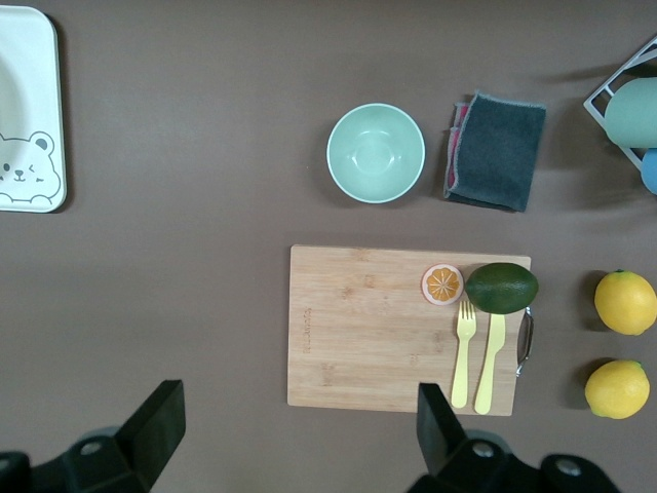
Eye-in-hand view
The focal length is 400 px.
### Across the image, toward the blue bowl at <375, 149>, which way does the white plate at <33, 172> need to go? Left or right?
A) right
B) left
A)

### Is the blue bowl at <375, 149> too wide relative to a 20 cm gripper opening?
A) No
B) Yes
A)

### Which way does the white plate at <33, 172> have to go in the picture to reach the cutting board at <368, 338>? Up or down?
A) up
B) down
B)

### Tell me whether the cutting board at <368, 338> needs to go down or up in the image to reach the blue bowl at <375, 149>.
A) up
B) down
A)

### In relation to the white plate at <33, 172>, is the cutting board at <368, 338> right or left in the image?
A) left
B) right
B)

